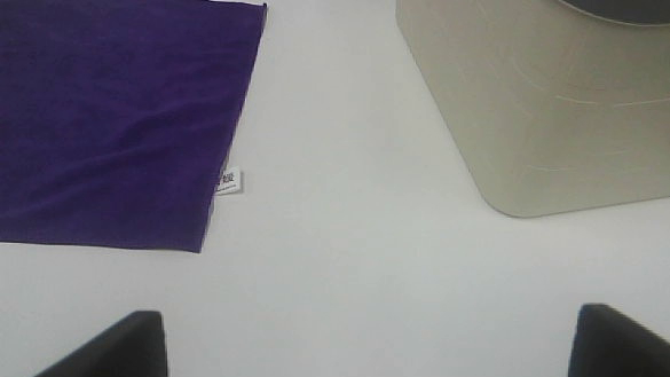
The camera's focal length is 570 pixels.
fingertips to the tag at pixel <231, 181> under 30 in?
yes
